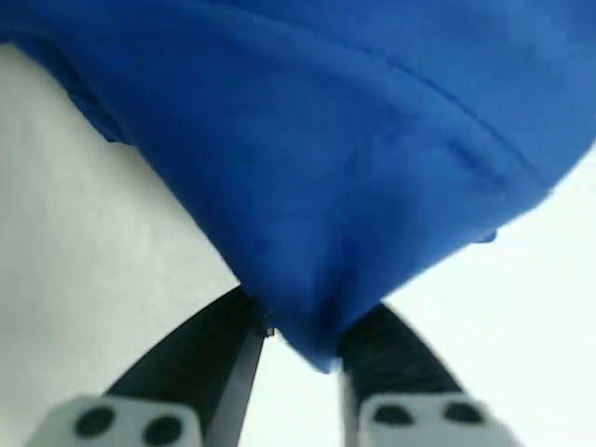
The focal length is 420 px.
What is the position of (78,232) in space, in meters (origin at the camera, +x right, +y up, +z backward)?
(-0.069, -0.005, -0.137)

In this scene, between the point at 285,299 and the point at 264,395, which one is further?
the point at 264,395

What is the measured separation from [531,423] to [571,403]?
0.054 ft

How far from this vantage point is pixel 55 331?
0.152 m

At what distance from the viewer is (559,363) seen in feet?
0.496

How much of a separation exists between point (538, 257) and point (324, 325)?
0.243ft

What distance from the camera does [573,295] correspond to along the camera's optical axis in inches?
5.52

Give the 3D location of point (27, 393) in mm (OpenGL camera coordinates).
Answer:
(-103, -68, -165)

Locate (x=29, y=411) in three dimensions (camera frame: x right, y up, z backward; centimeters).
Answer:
(-10.5, -7.7, -16.9)

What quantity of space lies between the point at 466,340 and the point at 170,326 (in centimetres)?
10.4

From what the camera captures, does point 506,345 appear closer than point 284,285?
No

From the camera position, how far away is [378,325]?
107mm

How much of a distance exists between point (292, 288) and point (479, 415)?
5.9 centimetres

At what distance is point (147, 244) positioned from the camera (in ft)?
0.452

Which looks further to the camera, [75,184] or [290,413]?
[290,413]

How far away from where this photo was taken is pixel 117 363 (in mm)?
158

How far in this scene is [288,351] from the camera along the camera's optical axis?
153 millimetres

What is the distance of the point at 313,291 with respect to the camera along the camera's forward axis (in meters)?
0.121

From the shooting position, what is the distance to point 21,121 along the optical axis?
0.124 meters

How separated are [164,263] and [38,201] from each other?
4.3cm

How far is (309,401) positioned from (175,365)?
86mm
